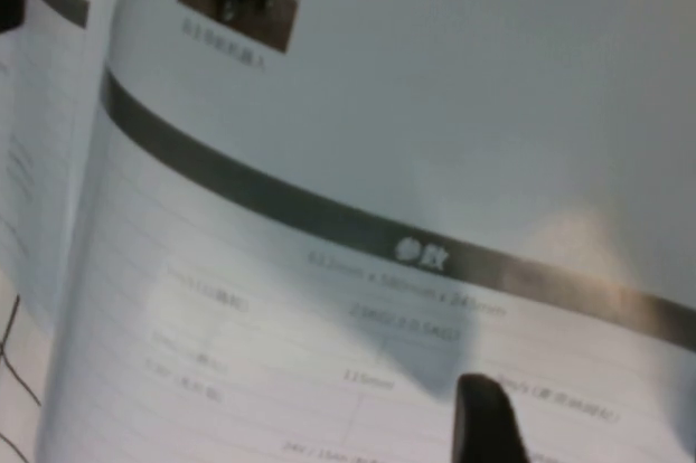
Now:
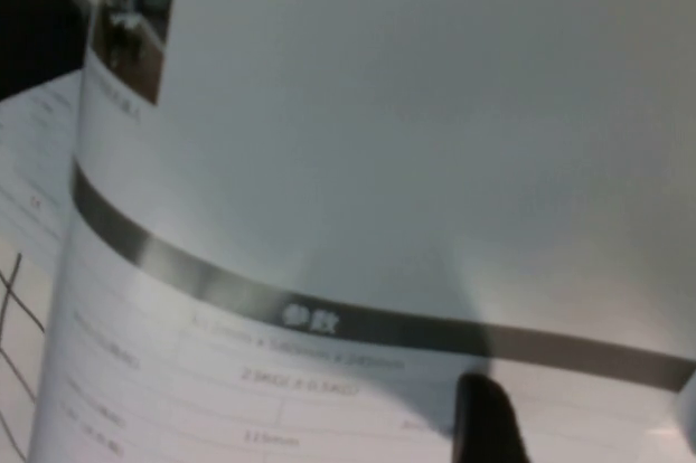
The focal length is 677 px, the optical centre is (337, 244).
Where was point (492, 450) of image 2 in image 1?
on the gripper
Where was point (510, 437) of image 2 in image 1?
on the gripper
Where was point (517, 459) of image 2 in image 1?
on the gripper
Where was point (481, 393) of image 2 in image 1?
on the gripper
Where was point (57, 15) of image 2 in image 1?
out of view
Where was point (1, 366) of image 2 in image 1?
out of view
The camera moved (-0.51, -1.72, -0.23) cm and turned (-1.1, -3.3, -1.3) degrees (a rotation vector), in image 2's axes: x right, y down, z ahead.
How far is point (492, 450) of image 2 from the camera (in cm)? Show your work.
Same point in image 1: it moves with the camera, so can't triangulate
Estimated depth: about 9.1 cm
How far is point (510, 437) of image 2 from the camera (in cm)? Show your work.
Same point in image 1: it moves with the camera, so can't triangulate
Estimated depth: about 9.5 cm
